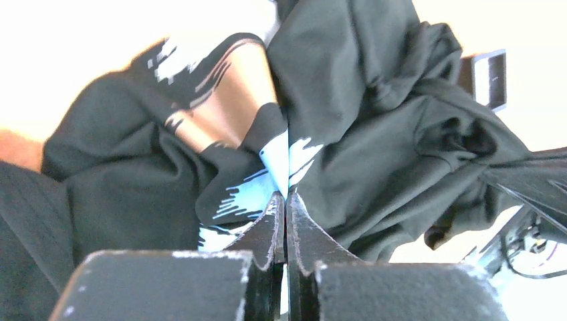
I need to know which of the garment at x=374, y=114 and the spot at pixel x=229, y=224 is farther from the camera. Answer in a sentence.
The garment at x=374, y=114 is further away.

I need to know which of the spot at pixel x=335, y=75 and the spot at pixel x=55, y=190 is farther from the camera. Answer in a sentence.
The spot at pixel x=335, y=75 is further away.

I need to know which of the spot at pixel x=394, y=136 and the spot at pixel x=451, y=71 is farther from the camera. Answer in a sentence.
The spot at pixel x=451, y=71 is further away.

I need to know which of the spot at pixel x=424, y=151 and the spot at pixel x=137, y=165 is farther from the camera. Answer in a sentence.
The spot at pixel x=424, y=151 is further away.

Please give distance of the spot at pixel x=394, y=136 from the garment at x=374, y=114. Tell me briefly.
roughly 22 millimetres

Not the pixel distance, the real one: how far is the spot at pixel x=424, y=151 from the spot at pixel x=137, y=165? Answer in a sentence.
My estimate is 187 millimetres.

